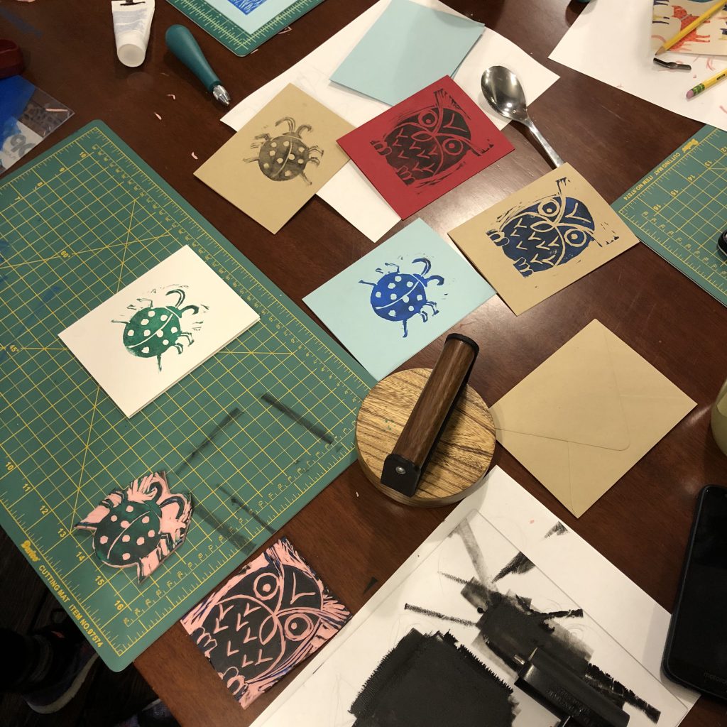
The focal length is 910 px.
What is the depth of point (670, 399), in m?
0.79
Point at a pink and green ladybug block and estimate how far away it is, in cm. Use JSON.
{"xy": [139, 524], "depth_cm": 75.3}
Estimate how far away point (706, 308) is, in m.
0.82
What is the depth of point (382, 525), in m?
0.75
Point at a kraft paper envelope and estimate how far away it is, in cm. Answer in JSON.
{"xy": [587, 415], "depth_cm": 78.3}
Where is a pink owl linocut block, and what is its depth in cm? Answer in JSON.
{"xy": [265, 621], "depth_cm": 72.2}
